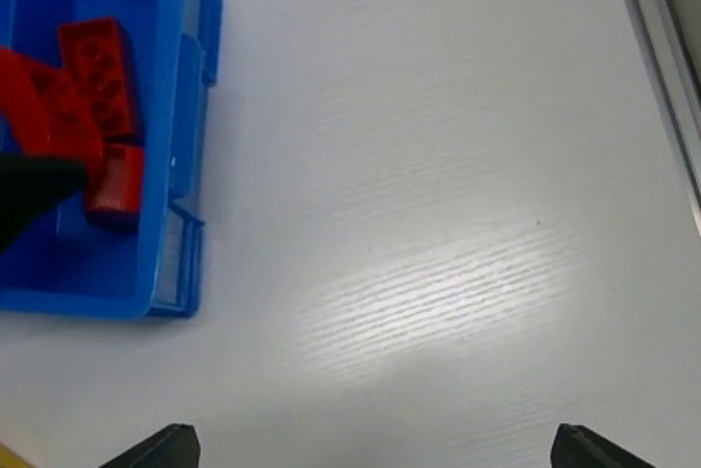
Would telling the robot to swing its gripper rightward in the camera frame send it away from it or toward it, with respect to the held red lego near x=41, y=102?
Away from it
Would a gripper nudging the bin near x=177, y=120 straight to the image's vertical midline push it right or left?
Right
